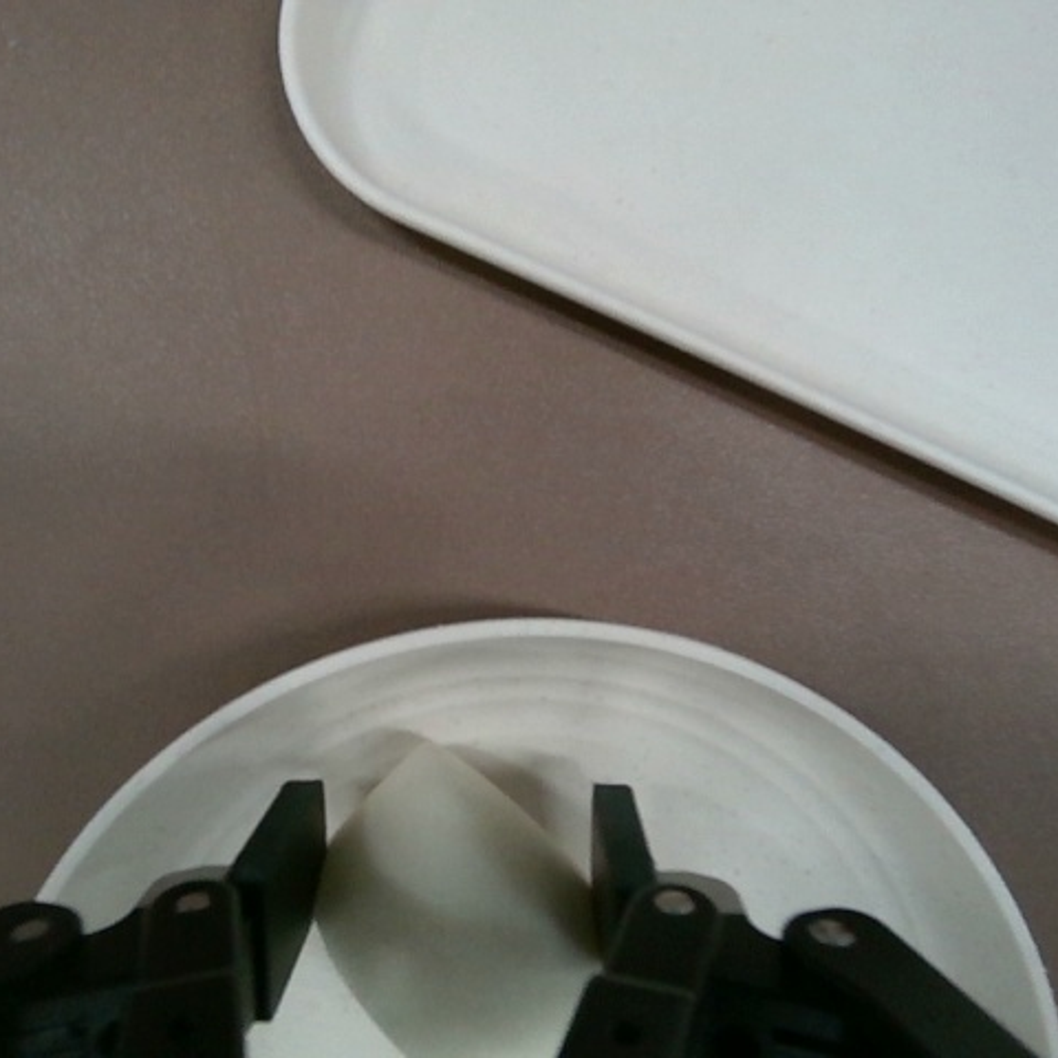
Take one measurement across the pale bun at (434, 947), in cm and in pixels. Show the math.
Actual span ≈ 3.9 cm
Edge pixels: (369, 1013), (547, 835)
Apparent span = √((547 − 369)² + (1013 − 835)²) = 252 px
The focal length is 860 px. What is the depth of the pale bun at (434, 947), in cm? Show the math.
Depth = focal length × actual span / apparent span = 860 × 3.9 / 252 = 13.3 cm
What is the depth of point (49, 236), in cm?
16.4
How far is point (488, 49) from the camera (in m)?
0.16
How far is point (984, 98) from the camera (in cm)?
16.5
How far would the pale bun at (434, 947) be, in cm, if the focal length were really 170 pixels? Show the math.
Depth = focal length × actual span / apparent span = 170 × 3.9 / 252 = 2.6 cm
